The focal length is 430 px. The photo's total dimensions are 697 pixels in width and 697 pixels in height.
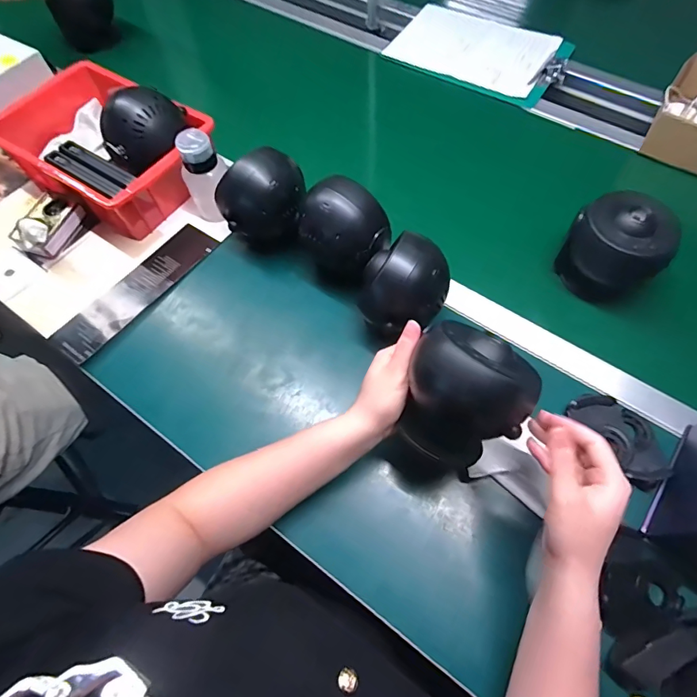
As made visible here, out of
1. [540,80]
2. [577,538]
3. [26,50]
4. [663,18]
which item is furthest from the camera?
[663,18]

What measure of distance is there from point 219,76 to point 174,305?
1.275 meters

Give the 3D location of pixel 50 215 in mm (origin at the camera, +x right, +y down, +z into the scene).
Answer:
(-423, -190, 620)

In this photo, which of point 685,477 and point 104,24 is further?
point 104,24

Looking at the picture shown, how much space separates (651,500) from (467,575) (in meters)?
0.215

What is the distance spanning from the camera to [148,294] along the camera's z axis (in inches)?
23.10

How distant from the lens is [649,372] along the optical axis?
39.62 inches

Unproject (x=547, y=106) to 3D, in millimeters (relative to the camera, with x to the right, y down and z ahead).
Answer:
(347, -423, 734)

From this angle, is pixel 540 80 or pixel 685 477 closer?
pixel 685 477

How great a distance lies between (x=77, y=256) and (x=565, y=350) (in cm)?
77.0

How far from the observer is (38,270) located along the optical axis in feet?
2.031

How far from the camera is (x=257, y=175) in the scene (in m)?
0.515

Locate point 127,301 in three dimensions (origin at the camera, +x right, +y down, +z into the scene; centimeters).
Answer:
(-29.4, -6.4, 58.1)

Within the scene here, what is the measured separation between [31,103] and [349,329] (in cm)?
59.8

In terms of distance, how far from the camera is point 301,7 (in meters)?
1.353

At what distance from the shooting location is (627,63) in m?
1.055

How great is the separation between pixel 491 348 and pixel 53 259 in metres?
0.612

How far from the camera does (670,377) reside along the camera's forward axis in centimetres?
98.6

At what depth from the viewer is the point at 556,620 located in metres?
0.329

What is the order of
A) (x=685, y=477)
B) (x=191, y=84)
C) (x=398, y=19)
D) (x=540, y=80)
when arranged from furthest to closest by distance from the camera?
1. (x=191, y=84)
2. (x=398, y=19)
3. (x=540, y=80)
4. (x=685, y=477)

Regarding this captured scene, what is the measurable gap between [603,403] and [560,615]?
0.246 metres

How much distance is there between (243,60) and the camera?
1.453m

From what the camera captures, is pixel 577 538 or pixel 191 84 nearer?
pixel 577 538
